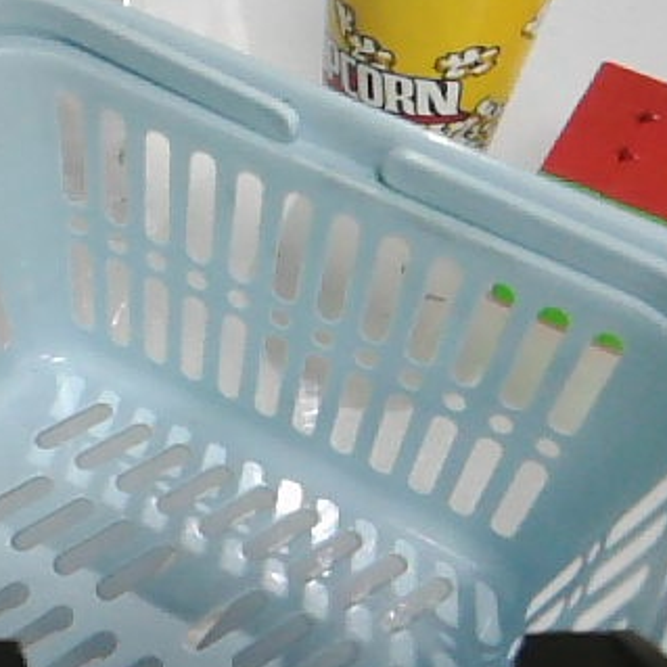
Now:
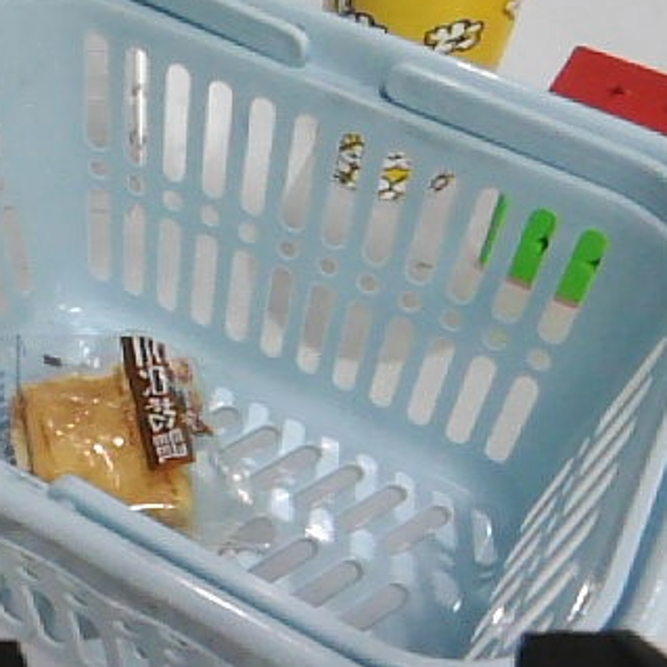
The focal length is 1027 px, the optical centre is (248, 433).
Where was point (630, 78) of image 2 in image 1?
[660, 101]
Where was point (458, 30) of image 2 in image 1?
[472, 56]
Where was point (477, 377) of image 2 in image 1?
[483, 457]
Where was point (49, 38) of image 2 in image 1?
[17, 97]
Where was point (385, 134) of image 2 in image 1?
[382, 220]
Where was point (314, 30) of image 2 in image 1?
[305, 106]
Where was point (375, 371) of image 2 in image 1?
[374, 440]
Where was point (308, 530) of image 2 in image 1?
[302, 605]
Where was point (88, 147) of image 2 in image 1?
[66, 203]
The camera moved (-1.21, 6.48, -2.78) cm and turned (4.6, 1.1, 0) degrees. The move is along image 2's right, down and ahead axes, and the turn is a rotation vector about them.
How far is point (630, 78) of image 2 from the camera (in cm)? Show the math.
Same point in image 1: (660, 101)
Lens distortion: small
With the camera's turn undone = (660, 101) rotated by (-4.6, -1.1, 0) degrees = (628, 192)
Shift in y = 192 - 78 = 114 px
Pixels from centre = 192 - 433 = -241 px
Depth = (focal length * move down - pixels from centre * move ahead) / shift = (1027 * 6.48 - (-241) * (-2.78)) / 114 = (6654.96 - 669.98) / 114 = 5984.98 / 114 = 52.5 cm
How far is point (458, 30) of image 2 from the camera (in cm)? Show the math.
Same point in image 1: (472, 56)
Lens distortion: small
With the camera's turn undone = (472, 56) rotated by (-4.6, -1.1, 0) degrees = (446, 148)
Shift in y = 148 - 30 = 118 px
Pixels from centre = 148 - 433 = -285 px
Depth = (focal length * move down - pixels from centre * move ahead) / shift = (1027 * 6.48 - (-285) * (-2.78)) / 118 = (6654.96 - 792.3) / 118 = 5862.66 / 118 = 49.7 cm
